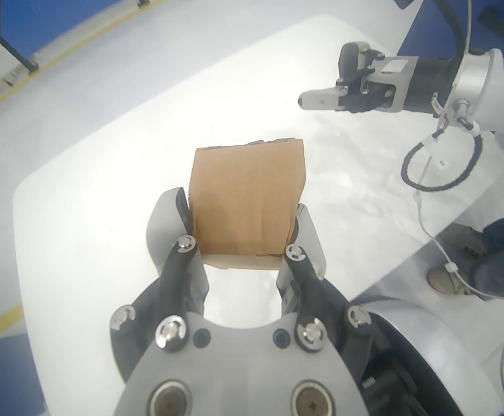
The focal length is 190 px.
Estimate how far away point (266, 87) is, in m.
0.434
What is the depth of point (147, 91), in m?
1.454
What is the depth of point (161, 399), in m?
0.045
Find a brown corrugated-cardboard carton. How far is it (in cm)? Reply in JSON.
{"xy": [245, 191], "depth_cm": 11.9}
